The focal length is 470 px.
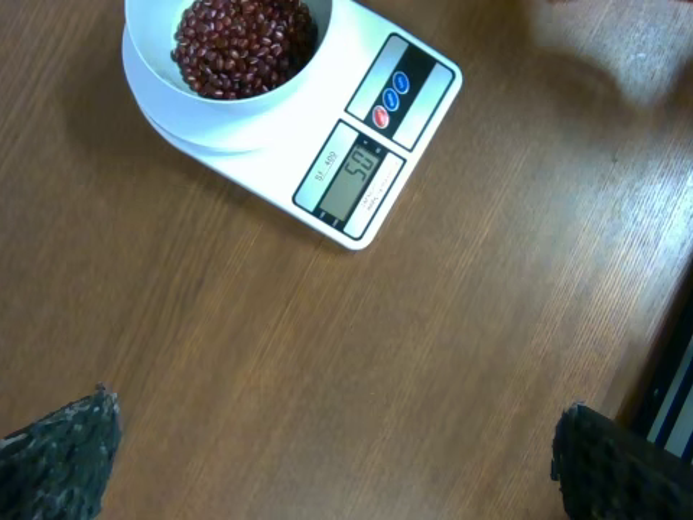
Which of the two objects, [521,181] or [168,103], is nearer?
[168,103]

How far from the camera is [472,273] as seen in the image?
341 millimetres

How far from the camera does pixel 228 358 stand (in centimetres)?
33.5

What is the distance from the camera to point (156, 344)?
0.34 m

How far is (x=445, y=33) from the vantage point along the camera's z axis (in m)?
0.35

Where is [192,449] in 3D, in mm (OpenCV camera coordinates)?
(-109, 134, 329)

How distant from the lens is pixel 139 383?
0.33 meters

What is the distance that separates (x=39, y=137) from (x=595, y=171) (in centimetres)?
41.5

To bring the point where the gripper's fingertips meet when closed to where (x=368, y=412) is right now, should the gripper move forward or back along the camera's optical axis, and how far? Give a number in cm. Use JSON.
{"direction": "forward", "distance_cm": 23.7}

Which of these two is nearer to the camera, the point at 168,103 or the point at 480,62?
the point at 168,103

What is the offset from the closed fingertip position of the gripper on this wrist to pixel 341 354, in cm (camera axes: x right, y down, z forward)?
(-0.2, 3.4, 24.0)

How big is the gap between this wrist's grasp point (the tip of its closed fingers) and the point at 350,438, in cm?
25.3

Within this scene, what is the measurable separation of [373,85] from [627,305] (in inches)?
9.54

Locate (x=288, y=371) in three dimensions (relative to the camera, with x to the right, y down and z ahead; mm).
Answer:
(-42, 80, 334)

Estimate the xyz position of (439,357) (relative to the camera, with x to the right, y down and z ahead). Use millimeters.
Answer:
(67, 70, 336)

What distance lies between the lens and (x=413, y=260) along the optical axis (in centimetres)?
34.1

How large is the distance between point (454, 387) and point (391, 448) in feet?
0.20

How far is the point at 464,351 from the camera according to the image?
0.34 metres

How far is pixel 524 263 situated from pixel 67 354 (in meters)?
0.34

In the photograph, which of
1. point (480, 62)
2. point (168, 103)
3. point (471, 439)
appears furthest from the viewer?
point (480, 62)

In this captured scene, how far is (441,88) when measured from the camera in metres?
0.33

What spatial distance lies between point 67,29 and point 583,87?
1.295 feet

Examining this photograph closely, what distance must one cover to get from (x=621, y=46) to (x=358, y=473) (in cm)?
37.2

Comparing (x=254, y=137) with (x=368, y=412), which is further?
(x=368, y=412)

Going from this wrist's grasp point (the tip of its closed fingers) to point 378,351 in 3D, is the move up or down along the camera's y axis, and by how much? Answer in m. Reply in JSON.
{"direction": "down", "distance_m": 0.032}

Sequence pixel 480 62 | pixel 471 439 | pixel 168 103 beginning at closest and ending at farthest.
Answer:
pixel 168 103, pixel 471 439, pixel 480 62

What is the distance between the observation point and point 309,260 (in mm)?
341
